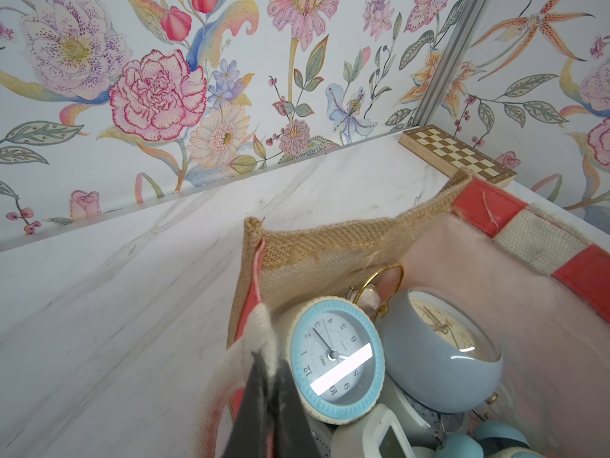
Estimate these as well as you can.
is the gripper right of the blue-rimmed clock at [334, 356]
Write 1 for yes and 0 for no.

0

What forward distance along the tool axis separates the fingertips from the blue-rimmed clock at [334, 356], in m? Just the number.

0.070

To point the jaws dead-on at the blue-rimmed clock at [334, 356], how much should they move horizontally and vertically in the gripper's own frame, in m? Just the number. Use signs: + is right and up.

(0.046, -0.079)

